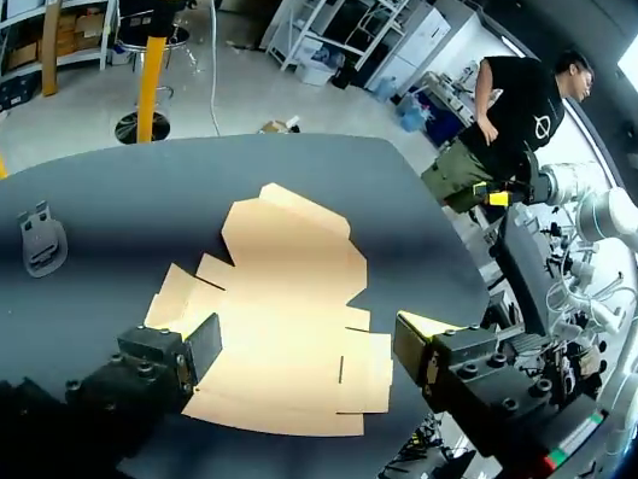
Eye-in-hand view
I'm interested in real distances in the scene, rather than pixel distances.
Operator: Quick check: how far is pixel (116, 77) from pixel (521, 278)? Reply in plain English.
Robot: The estimated distance from pixel (521, 278) to pixel (116, 77) is 315.1 cm.
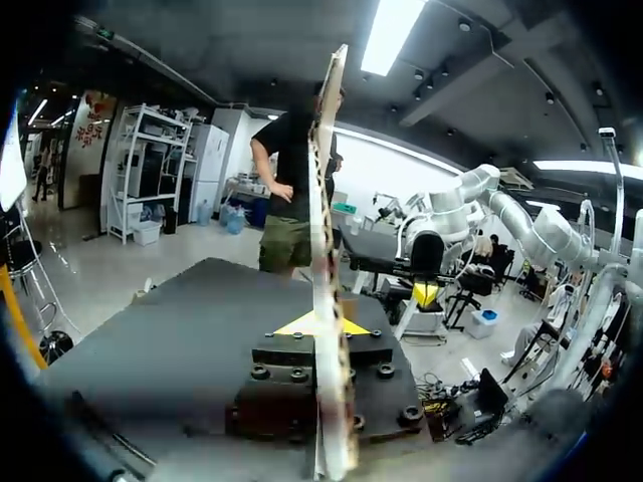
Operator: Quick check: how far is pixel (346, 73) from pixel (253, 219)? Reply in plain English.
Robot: The estimated distance from pixel (253, 219) to pixel (346, 73) is 347.7 cm.
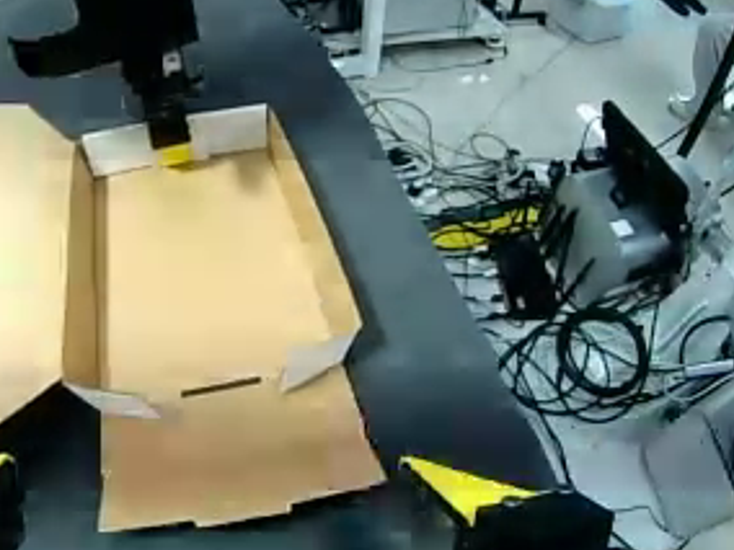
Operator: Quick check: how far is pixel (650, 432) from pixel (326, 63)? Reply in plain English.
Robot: The estimated distance from pixel (326, 63) to pixel (650, 432) is 99.5 cm.
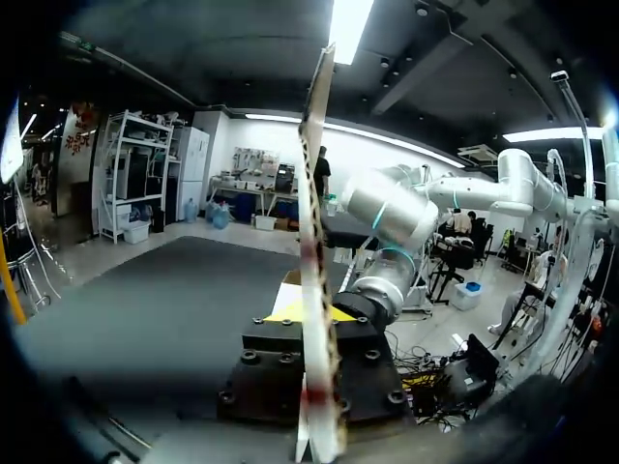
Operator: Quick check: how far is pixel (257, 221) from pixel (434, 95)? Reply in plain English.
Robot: The estimated distance from pixel (434, 95) to pixel (257, 221) is 448.6 cm.
